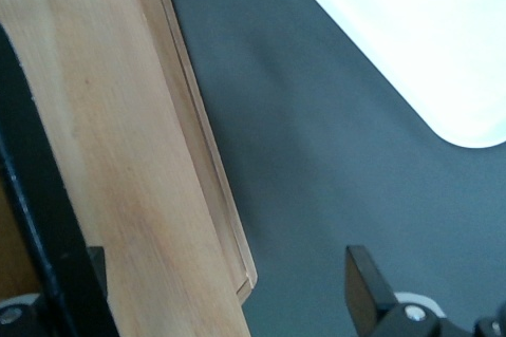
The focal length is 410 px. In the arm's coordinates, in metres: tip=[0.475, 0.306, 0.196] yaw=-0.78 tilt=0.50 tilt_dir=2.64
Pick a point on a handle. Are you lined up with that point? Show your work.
Handle: pixel (11, 146)
Where the gripper would land: (355, 115)
Error right in the image ≈ -0.025 m
Error up in the image ≈ 0.058 m (as if seen from straight overhead; perspective puts the point's pixel below the landing spot)
Image right, in the arm's axes = (cos(yaw), sin(yaw)) = (cos(-0.78), sin(-0.78)) = (0.711, -0.703)
Image up, in the arm's axes = (-sin(yaw), cos(yaw)) = (0.703, 0.711)
Move = error right × image right + error up × image up = -0.025 × (0.711, -0.703) + 0.058 × (0.703, 0.711) = (0.023, 0.059) m
Goal = tip + move = (0.475, 0.306) + (0.023, 0.059) = (0.498, 0.365) m
Distance to move = √(0.023² + 0.059²) = 0.063 m
Lined up (within 0.02 m)? 0.063 ≥ 0.02, so no
